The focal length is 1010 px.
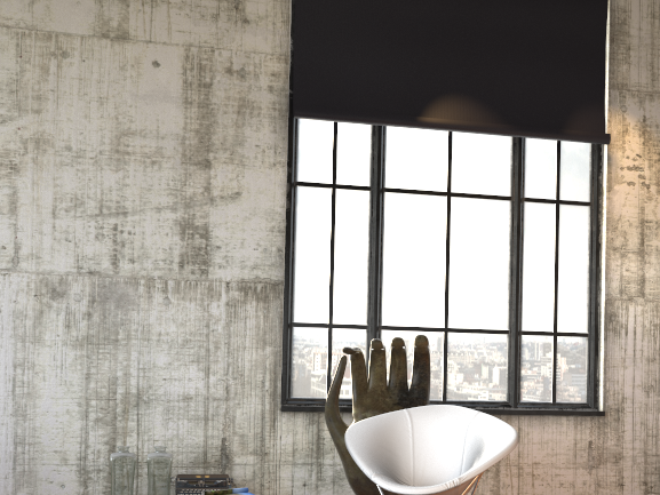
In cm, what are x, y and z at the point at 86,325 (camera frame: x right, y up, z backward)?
(-167, -54, -708)

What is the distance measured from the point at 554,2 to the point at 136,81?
10.5 feet

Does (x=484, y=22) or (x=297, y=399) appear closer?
(x=297, y=399)

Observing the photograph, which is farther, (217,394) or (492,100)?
(492,100)

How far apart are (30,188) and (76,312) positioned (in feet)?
2.94

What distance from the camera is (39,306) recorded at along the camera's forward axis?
23.1 feet

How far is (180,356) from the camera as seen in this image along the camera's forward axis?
7164 mm

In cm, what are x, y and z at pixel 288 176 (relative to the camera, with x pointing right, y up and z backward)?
(-30, 51, -753)

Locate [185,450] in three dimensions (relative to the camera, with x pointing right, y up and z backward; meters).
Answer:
(-1.01, -1.43, -7.09)

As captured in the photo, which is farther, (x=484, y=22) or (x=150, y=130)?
(x=484, y=22)

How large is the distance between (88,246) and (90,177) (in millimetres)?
475

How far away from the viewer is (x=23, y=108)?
7.19 m

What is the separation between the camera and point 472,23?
308 inches

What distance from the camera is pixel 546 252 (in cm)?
785

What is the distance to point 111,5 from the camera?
24.2ft

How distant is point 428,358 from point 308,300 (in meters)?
1.06

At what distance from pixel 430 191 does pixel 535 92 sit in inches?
44.5

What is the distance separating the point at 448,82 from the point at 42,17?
290 cm

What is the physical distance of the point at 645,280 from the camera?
7862 millimetres

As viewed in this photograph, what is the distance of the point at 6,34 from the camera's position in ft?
23.7

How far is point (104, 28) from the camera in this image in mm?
7357
